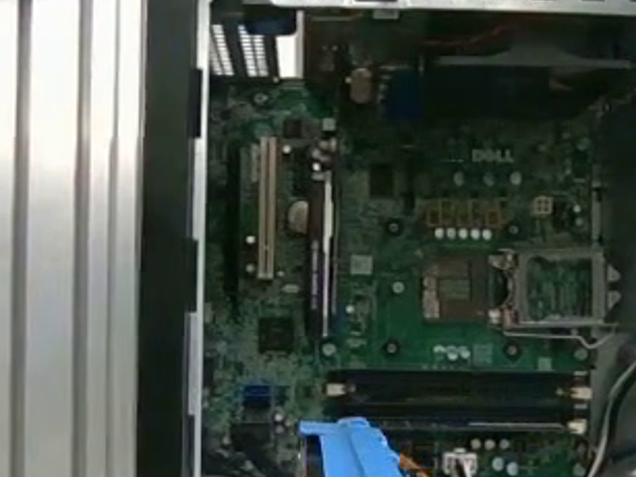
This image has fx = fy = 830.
camera-nearest of point (112, 438) and point (141, 363) = point (141, 363)
sensor-to-point (210, 243) distance (cm) = 51
point (63, 88) camera distance (cm) = 54
point (318, 254) z distance from camera (cm) = 49
point (632, 231) depth (cm) = 47
